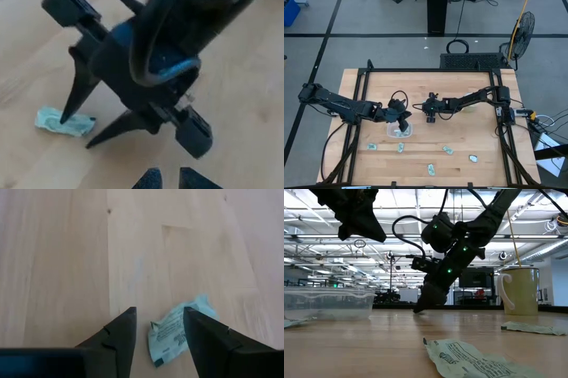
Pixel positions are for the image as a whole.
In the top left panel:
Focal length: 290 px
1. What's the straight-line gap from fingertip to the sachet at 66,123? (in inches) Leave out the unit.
8.2
